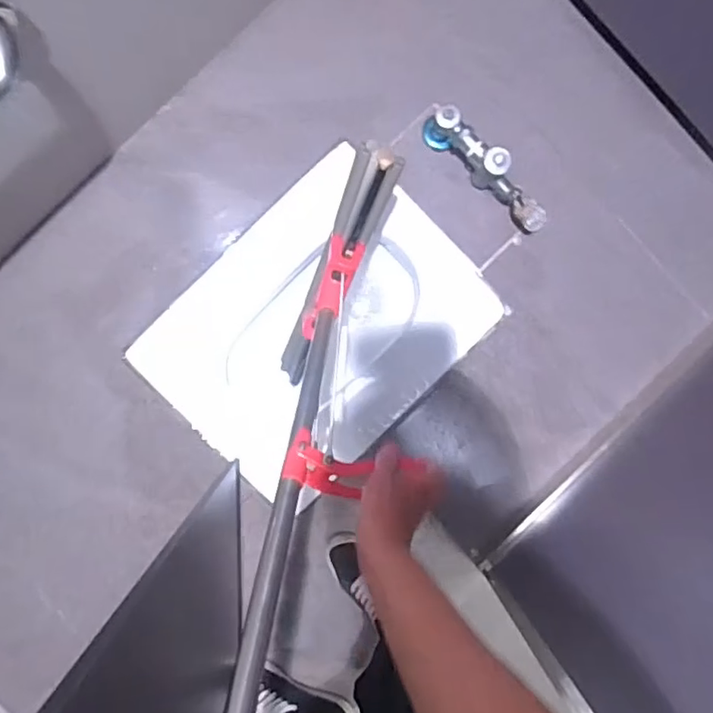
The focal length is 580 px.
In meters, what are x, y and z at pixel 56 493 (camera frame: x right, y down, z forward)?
(-0.527, 0.241, 1.024)

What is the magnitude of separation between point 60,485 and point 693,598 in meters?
0.969

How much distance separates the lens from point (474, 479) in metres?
1.055

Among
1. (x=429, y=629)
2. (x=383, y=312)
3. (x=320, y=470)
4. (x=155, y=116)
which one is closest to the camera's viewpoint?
(x=429, y=629)

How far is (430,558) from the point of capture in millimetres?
1021

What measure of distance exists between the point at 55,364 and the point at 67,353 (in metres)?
0.028

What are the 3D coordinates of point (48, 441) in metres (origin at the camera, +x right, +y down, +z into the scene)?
(-0.540, 0.150, 1.021)

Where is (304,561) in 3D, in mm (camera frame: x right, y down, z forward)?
(-93, 368, 1045)

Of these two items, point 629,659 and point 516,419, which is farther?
point 516,419

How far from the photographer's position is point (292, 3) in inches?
39.54

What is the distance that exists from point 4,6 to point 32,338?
55.2cm

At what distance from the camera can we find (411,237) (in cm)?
102.8

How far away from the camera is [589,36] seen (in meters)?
1.032

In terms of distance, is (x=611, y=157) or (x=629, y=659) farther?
(x=611, y=157)

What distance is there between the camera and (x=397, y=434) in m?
1.051

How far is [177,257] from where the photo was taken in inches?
39.76

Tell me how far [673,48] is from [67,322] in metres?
1.126

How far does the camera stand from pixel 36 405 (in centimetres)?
101.4

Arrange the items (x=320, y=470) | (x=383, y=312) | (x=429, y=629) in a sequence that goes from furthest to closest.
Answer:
(x=383, y=312)
(x=320, y=470)
(x=429, y=629)

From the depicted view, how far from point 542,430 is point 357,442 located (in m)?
0.334

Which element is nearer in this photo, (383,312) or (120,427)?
(120,427)

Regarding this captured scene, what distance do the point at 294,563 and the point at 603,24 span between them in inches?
43.43

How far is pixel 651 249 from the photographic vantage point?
104.1 centimetres
